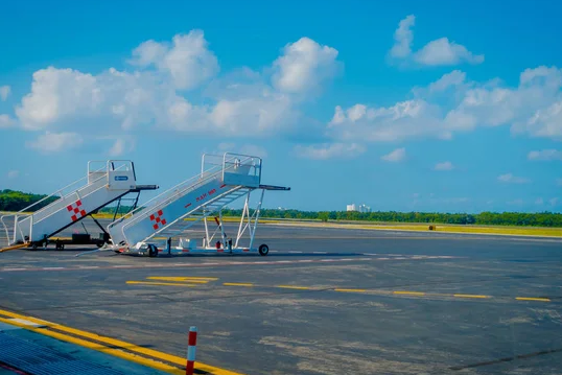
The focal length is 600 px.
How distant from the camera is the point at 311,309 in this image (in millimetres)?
13529

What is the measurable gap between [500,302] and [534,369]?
23.4 feet

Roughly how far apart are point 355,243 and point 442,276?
21.4 metres

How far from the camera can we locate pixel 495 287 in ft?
61.8

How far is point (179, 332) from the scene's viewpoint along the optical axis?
10539 mm

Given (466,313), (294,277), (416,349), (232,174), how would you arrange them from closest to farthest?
(416,349) < (466,313) < (294,277) < (232,174)

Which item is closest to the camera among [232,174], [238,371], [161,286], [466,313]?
[238,371]

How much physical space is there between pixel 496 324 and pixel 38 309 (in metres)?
9.47

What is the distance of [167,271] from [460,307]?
10.8m

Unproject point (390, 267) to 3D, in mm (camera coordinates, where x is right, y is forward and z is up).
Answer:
(4497, 24710, -3316)

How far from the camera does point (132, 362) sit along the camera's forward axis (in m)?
8.38

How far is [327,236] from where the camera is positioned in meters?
53.8

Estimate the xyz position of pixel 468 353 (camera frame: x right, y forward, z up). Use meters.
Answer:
(2.99, 9.59, -2.65)

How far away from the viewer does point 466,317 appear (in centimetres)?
1307

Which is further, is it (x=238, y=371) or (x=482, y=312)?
(x=482, y=312)

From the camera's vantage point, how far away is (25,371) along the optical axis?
777 cm

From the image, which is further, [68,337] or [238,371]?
[68,337]

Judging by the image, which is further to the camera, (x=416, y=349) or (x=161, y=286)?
(x=161, y=286)

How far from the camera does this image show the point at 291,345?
9871mm

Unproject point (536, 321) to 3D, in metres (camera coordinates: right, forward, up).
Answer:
(5.44, 12.80, -2.85)

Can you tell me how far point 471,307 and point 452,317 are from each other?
1674 mm

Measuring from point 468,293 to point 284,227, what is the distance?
59600mm

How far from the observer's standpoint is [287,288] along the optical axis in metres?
17.2
